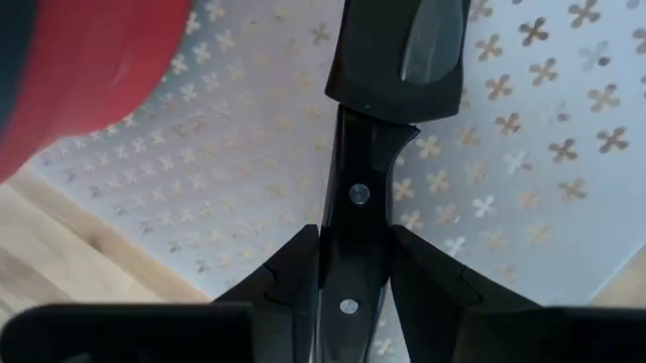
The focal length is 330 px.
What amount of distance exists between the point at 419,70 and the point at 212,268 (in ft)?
0.388

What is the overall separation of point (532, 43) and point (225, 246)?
0.420 feet

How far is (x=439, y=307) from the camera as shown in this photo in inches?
2.61

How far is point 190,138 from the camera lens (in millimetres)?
128

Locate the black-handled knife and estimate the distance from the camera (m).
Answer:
(347,218), 0.092 m

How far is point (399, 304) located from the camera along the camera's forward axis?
91 mm

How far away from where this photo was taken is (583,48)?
0.085 meters

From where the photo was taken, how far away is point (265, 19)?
4.28 inches

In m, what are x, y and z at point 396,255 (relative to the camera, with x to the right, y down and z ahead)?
(0.020, 0.021, 0.092)

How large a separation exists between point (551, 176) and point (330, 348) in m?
0.084

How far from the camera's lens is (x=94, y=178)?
0.150 m

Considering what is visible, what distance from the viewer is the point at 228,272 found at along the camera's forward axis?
0.466 feet

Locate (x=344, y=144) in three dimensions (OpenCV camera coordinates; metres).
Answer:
(0.005, -0.010, 0.088)

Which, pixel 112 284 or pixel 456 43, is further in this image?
pixel 112 284

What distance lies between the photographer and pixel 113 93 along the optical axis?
0.098 metres

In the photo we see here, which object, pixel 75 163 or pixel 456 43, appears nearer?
pixel 456 43

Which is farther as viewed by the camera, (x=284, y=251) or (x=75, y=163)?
(x=75, y=163)

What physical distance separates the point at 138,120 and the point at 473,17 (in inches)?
5.02
